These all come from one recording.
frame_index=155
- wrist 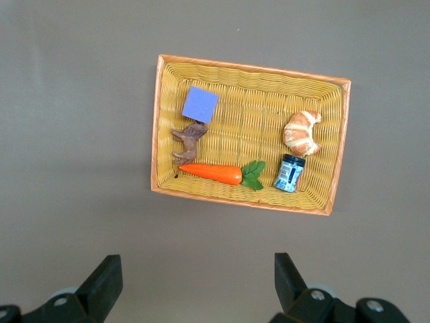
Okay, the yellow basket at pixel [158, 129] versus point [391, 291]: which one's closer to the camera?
The yellow basket at pixel [158, 129]
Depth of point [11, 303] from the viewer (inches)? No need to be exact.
Approx. 25 in
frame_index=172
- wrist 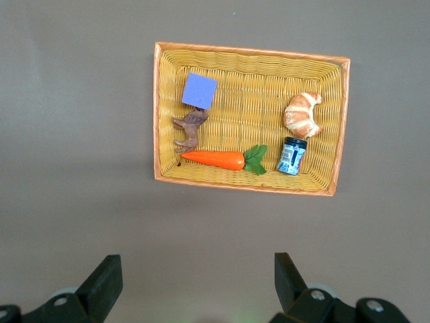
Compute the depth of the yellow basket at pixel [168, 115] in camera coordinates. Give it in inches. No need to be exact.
Approx. 22 in
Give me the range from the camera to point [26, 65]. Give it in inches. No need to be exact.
Approx. 23 in
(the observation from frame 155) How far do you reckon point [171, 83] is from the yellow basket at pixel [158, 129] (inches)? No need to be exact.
Approx. 4 in
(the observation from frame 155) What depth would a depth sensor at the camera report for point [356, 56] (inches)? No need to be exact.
Approx. 23 in
